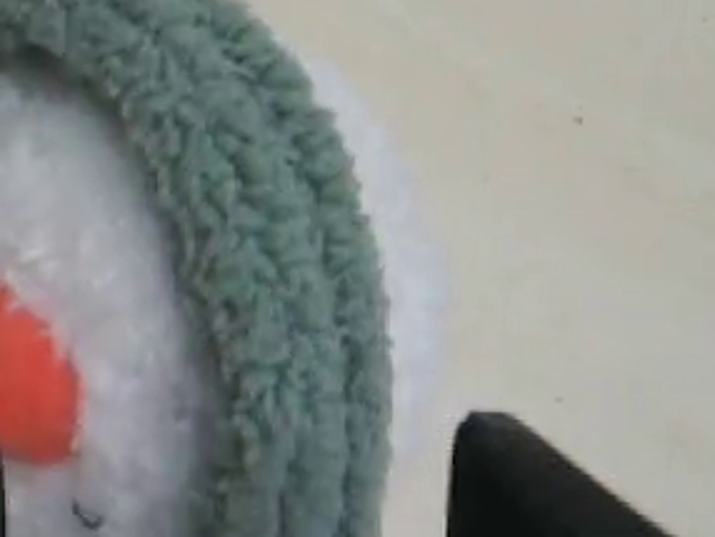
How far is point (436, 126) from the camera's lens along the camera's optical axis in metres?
0.427

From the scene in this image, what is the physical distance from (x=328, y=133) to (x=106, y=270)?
39 mm

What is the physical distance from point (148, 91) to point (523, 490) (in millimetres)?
91

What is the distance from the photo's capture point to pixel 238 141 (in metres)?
0.173

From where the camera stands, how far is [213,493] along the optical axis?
0.182 metres

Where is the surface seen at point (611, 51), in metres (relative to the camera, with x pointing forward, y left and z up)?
(0.463, -0.091, 0.079)

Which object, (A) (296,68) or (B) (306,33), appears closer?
(A) (296,68)

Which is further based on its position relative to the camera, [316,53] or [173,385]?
[316,53]

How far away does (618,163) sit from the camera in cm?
45.6

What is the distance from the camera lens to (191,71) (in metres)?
0.175

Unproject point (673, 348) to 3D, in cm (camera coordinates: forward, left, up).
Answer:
(45.1, -10.8, -2.7)

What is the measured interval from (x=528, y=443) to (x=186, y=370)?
78mm

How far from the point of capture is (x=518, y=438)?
0.115 m

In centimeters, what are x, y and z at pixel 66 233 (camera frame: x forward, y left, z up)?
(17.9, 4.3, 0.5)

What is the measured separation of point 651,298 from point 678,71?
87mm

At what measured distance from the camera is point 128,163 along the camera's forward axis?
0.595ft

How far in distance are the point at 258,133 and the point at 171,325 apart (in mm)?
31

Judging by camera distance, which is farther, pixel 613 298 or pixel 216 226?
pixel 613 298

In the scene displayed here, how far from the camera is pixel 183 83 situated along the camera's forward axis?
0.570 ft

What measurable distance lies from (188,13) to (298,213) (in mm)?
35

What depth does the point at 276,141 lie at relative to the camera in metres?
0.178
